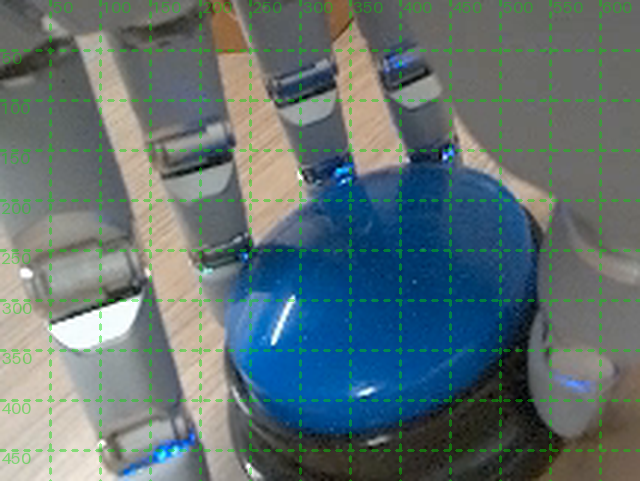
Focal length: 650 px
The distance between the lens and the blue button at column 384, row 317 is 13.2 centimeters.
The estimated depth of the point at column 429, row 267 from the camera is 13.6 centimeters.
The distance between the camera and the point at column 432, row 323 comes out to 12.8 centimeters.
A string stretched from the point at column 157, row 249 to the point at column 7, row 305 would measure 5.4 centimeters.
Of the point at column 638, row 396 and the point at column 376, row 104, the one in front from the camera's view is the point at column 638, row 396.
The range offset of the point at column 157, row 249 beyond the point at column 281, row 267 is 10.5 centimeters.
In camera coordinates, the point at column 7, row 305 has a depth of 26.0 centimeters.
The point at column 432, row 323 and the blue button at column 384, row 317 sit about 1.0 centimeters from each other.
